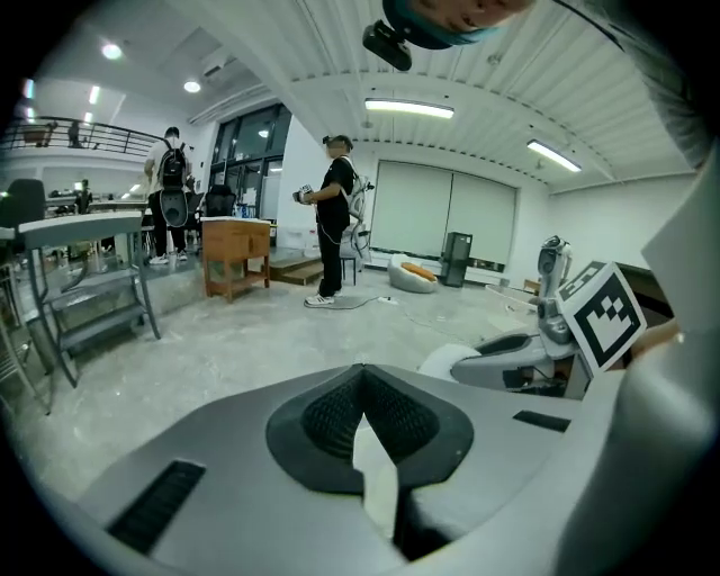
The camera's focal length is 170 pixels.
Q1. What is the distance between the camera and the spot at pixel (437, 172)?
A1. Its depth is about 3.35 m.

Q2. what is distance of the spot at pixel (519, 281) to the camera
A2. About 3.44 m from the camera.

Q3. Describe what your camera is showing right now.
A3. It's a fisheye view of a bright indoor workspace with a pale floor, where people are standing around near furniture and robot equipment, with a grey gripper in the foreground.

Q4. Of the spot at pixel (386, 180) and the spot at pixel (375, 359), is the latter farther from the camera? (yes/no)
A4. no

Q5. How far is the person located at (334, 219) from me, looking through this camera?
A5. 1.44 m or so.

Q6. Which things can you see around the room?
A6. I can see people, a wooden cabinet, a grey step stand, a beanbag with something orange on it, and a cube with a black-and-white marker.

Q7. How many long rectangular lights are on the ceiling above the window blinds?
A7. There are two long rectangular lights there.

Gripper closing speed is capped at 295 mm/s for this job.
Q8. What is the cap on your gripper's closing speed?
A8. 295 mm/s

